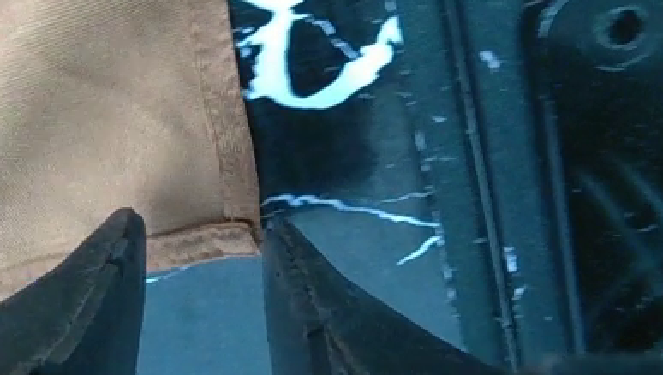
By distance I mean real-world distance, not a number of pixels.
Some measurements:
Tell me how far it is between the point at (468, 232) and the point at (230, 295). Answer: Roughly 5.3 centimeters.
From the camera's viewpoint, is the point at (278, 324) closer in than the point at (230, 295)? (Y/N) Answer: Y
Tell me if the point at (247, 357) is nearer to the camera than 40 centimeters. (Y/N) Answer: Y
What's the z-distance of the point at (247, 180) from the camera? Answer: 15.0 centimeters from the camera.
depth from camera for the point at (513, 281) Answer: The depth is 17.2 centimeters.
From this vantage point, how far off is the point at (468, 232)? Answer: The depth is 16.4 centimeters.
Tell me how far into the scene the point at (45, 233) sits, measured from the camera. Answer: 15.5 centimeters or so.
